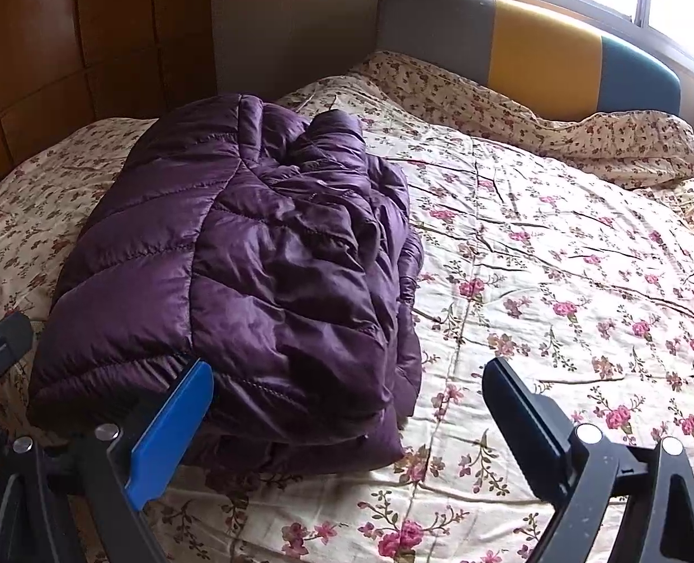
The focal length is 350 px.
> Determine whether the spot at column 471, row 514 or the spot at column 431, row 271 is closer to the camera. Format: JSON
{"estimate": "spot at column 471, row 514"}
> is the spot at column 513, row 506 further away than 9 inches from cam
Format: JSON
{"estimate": false}
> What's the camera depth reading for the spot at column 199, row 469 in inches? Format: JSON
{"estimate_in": 6.5}
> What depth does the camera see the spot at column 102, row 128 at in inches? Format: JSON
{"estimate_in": 23.9}
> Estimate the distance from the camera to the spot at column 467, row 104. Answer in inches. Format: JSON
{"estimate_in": 35.0}
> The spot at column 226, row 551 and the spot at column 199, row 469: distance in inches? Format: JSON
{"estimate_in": 2.1}
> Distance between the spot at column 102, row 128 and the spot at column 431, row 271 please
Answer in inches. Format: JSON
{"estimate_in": 31.9}
